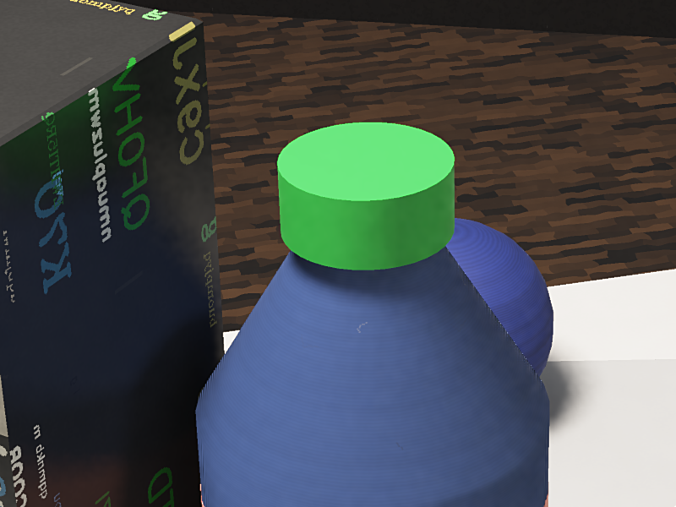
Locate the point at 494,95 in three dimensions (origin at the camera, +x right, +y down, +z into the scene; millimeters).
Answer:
(209, -210, 2871)

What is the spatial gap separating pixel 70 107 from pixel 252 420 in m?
0.063

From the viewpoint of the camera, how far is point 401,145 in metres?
0.369

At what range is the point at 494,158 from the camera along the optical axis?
2.706 meters

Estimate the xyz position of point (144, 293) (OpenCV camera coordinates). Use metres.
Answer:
(-0.034, 0.007, 0.381)

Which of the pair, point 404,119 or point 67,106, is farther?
point 404,119

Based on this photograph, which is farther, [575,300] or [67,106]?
[575,300]

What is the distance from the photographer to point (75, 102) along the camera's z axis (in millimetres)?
350

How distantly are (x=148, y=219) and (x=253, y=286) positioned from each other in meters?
2.063

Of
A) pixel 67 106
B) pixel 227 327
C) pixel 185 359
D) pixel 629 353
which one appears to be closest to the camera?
pixel 67 106

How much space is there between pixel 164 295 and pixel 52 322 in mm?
33

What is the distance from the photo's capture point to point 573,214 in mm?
2568

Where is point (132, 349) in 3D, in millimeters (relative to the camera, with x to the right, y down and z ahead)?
(-36, 17, 381)

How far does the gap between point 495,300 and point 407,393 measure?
19.4 cm

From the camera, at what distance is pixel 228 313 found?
2387 millimetres

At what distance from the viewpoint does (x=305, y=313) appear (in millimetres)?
366

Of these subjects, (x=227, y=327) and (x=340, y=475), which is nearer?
(x=340, y=475)

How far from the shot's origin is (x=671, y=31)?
301.9cm

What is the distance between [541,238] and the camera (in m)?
2.517

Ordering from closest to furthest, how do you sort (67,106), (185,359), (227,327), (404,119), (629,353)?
(67,106)
(185,359)
(629,353)
(227,327)
(404,119)

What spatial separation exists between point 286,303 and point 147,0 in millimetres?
2837

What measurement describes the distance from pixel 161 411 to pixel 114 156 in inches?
2.19

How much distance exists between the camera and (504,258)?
56.2 cm
